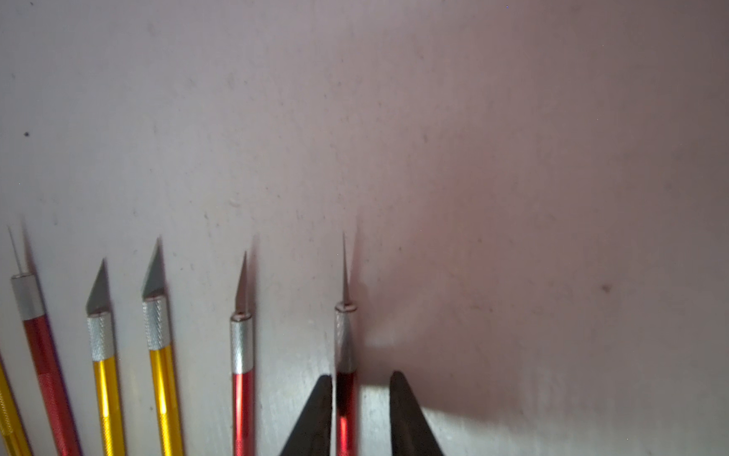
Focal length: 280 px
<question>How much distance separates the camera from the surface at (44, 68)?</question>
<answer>0.120 metres</answer>
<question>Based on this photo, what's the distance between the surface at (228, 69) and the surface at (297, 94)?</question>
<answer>0.028 metres</answer>
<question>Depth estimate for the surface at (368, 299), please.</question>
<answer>0.096 metres</answer>
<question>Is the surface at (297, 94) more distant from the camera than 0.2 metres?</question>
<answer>no</answer>
